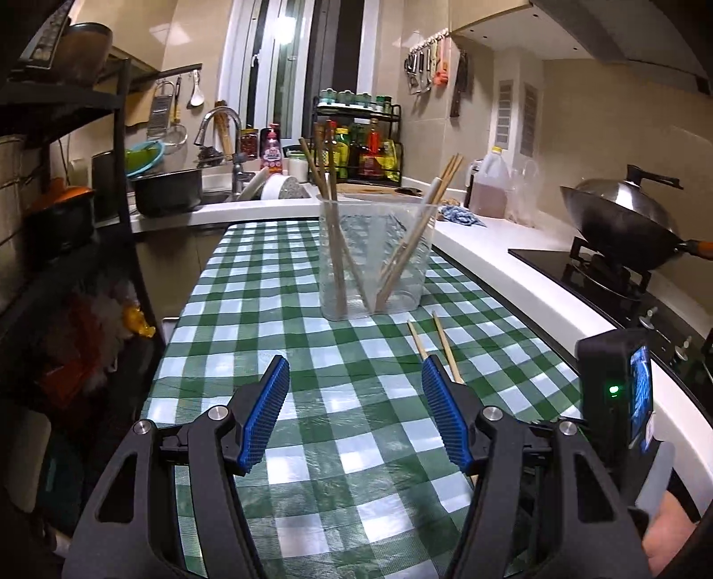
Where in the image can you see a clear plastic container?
(371,263)

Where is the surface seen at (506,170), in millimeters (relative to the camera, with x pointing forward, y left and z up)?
(776, -510, 409)

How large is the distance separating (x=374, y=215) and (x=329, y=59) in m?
1.319

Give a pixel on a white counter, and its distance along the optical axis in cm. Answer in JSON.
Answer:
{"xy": [502, 267], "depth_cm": 42.1}

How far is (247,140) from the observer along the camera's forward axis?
1.069 metres

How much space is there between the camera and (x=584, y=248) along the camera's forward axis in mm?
480

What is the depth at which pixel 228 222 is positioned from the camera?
0.695 m

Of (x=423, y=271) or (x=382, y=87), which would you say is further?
(x=382, y=87)

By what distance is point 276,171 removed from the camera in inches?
43.60

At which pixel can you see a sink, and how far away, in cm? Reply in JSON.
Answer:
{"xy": [231, 187], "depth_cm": 108.3}

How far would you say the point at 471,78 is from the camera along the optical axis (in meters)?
0.735

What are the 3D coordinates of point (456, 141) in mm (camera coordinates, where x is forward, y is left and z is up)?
(854, -363, 544)

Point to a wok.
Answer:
(619, 218)

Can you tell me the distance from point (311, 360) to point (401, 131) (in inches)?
47.49

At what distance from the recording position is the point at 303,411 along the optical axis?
0.730ft

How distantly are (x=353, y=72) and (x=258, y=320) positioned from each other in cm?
138.6

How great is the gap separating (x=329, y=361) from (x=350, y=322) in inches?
3.07

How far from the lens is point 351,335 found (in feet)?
1.062

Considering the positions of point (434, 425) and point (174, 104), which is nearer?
point (434, 425)

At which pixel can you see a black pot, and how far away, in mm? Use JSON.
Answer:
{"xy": [166, 192], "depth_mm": 546}

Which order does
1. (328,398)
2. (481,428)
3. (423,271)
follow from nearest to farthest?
(481,428) → (328,398) → (423,271)

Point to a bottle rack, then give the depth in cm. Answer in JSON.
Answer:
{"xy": [356, 146], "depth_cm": 112.4}

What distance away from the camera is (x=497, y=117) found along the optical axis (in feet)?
2.643
